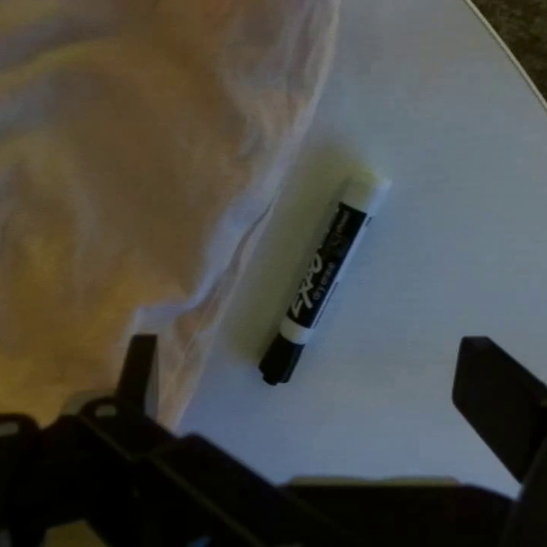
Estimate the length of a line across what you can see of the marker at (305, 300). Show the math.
Actual size: about 12.2 cm
Edge pixels: (264, 380), (371, 177)
Size in the image = sqrt((371 - 264)^2 + (380 - 177)^2) = 229 px
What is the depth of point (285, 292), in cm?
29.7
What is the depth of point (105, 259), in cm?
26.9
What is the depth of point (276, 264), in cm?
29.2
